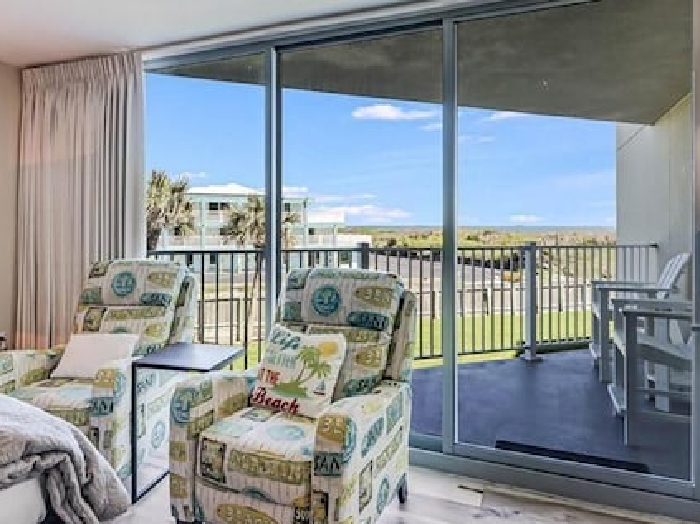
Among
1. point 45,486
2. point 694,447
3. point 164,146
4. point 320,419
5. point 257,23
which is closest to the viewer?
point 45,486

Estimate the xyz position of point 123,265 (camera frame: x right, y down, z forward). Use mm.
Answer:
(-1381, 18, 2994)

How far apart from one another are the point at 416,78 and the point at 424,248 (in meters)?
0.98

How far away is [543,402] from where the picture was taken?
279 centimetres

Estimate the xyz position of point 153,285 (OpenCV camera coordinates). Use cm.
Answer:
(-116, 13, 290)

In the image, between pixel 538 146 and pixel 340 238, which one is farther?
pixel 340 238

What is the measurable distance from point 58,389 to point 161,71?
2208 mm

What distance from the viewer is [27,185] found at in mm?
3561

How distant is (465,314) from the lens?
286 cm

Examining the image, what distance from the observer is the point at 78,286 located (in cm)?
345

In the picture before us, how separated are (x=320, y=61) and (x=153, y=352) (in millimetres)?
1976

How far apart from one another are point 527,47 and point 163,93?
2389 mm

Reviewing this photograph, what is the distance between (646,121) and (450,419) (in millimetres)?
1794

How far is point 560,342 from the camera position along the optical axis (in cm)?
282

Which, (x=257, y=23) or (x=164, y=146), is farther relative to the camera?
(x=164, y=146)

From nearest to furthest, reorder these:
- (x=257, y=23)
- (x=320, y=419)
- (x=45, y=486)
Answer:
(x=45, y=486) < (x=320, y=419) < (x=257, y=23)

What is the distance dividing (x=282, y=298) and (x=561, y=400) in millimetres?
1574

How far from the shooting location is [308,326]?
2435 mm

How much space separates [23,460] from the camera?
1.31 metres

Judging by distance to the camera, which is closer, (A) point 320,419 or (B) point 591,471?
(A) point 320,419

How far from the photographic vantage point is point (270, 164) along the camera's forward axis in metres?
3.13

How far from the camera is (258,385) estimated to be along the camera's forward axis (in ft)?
7.24

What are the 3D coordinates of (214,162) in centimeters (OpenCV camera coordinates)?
(-93, -68, 338)
